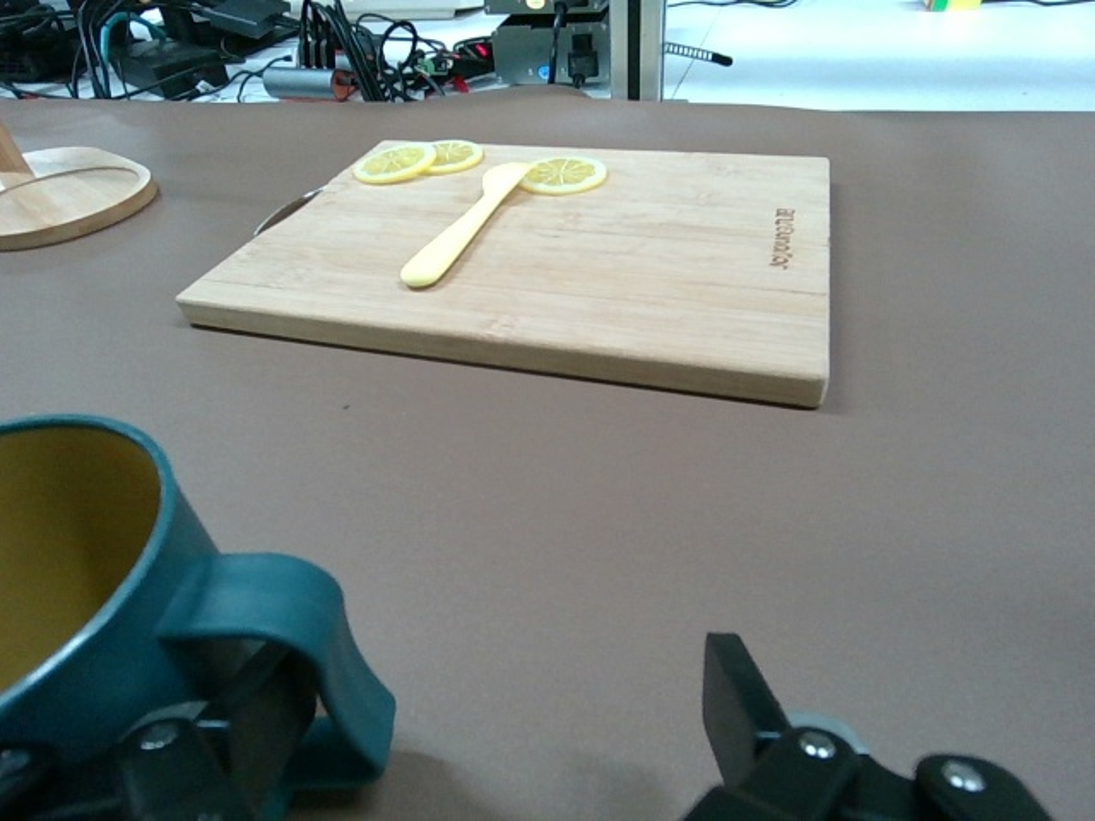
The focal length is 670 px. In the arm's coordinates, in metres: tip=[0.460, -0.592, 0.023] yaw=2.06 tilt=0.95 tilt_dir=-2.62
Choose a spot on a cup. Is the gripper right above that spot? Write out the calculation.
Cup: pixel (77, 592)
Where the gripper would land: (524, 725)
Error right in the image ≈ -0.112 m
Error up in the image ≈ 0.018 m
Image right, in the arm's axes = (cos(yaw), sin(yaw)) = (cos(2.06), sin(2.06)) = (-0.470, 0.883)
Image up, in the arm's axes = (-sin(yaw), cos(yaw)) = (-0.883, -0.470)
Move = error right × image right + error up × image up = -0.112 × (-0.470, 0.883) + 0.018 × (-0.883, -0.470) = (0.037, -0.107) m
Target = tip + move = (0.460, -0.592) + (0.037, -0.107) = (0.497, -0.699) m
Distance to move = √(0.037² + (-0.107)²) = 0.113 m
Lined up (within 0.02 m)? 0.113 ≥ 0.02, so no
